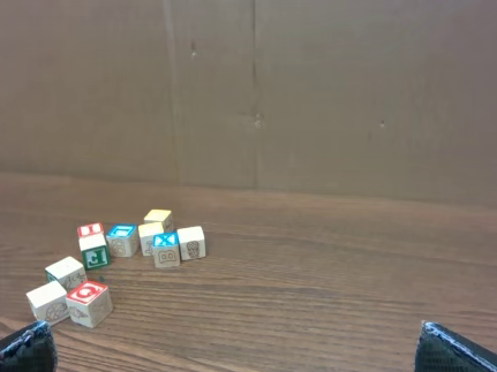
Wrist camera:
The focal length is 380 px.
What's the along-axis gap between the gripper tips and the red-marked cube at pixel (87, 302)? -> Roughly 212 mm.
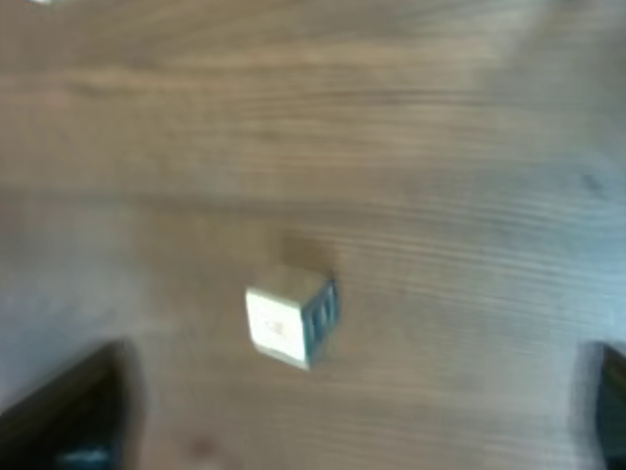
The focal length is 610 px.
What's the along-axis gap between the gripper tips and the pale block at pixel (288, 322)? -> Roughly 142 mm.
